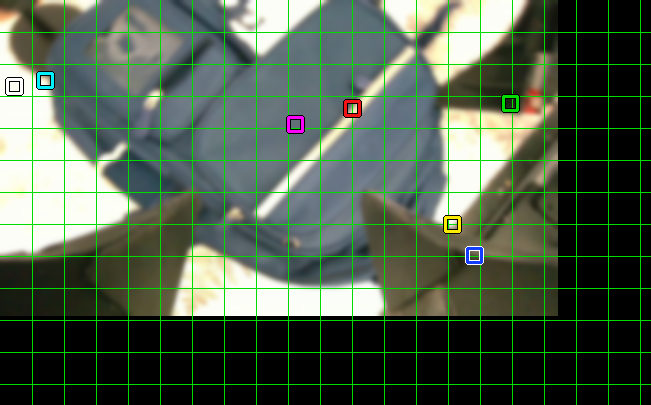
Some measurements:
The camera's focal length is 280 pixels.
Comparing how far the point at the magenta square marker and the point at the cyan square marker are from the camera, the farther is the point at the cyan square marker.
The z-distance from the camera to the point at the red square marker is 264 millimetres.
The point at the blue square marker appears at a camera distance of 63 millimetres.
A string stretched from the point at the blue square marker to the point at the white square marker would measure 515 millimetres.
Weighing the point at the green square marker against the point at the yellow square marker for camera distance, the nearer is the point at the green square marker.
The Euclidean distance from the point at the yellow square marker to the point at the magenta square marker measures 243 millimetres.
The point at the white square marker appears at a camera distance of 370 millimetres.
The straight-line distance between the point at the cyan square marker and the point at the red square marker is 401 millimetres.
